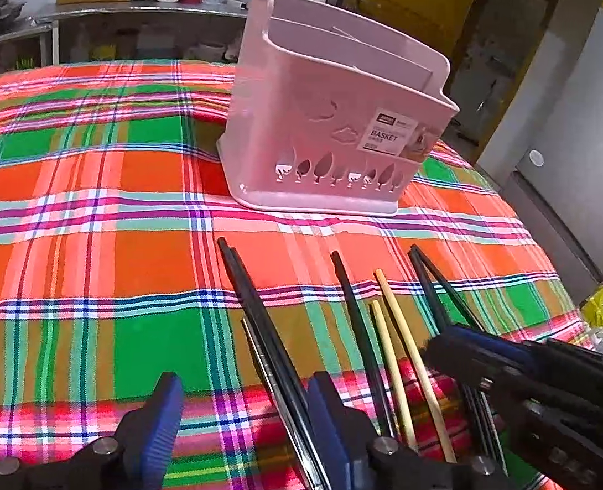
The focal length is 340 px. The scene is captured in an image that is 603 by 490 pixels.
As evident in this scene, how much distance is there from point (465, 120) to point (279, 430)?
13.824 ft

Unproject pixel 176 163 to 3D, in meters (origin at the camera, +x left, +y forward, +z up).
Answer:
(0.089, 0.232, 0.062)

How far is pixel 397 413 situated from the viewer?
15.6 centimetres

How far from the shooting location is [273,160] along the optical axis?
213 mm

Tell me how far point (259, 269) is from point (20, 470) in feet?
0.509

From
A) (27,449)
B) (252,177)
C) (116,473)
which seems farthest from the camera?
(252,177)

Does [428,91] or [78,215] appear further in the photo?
[428,91]

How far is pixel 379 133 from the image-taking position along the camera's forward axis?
0.219 m

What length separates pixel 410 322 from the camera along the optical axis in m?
0.203

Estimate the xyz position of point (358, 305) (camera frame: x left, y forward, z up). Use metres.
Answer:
(-0.034, 0.195, -0.034)

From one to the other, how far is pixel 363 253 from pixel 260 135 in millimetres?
104

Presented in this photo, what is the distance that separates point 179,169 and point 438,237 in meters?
0.218

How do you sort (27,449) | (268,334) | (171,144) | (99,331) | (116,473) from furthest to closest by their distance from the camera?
(171,144) → (268,334) → (99,331) → (27,449) → (116,473)

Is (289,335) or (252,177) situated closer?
(289,335)

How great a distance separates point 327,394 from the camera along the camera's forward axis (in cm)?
10.0

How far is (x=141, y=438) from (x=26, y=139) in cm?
26.9

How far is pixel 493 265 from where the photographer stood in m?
0.289

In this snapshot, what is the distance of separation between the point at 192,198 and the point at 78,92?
22.1 cm

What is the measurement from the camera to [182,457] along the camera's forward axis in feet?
0.361

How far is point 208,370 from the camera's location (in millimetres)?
140

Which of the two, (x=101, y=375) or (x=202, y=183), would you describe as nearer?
(x=101, y=375)

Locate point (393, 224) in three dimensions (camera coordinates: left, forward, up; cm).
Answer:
(-7.6, 27.4, 1.8)

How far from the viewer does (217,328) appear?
15.6cm
